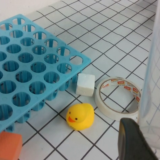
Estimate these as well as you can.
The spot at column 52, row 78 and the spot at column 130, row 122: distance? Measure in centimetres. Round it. I'd say 26 cm.
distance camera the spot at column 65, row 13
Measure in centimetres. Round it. I'd estimate 58 cm.
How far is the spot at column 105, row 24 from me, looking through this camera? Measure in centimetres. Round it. Approximately 57 cm.
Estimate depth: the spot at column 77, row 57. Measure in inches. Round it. I'd estimate 17 in.
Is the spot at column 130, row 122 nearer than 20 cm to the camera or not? Yes
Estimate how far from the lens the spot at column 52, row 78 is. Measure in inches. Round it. It's about 14 in away.
